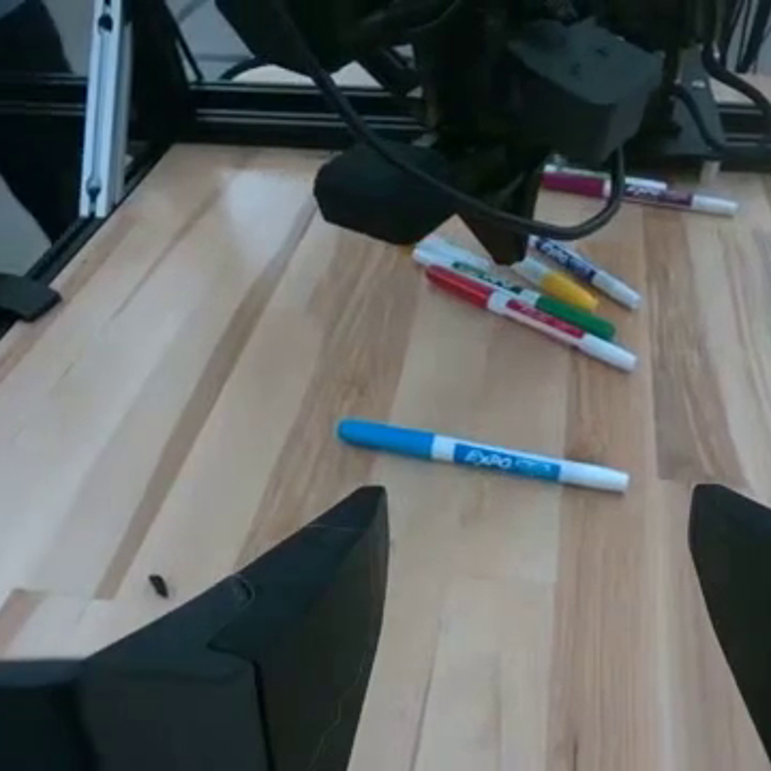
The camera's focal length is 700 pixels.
Input: Is the gripper's aim off the yellow-capped marker at (x=549, y=279) by no more than 0.7 inches?
Output: No
Input: how far ahead of the gripper tips is the yellow-capped marker at (x=549, y=279) along its axis
Output: 12.0 inches
Input: For alignment with the blue marker at (x=412, y=442), would you move the gripper left or right?
Output: Left
Input: How much further along its pointing direction must the tool tip go to reach the level of the blue marker at (x=412, y=442)?
Output: 7.8 inches
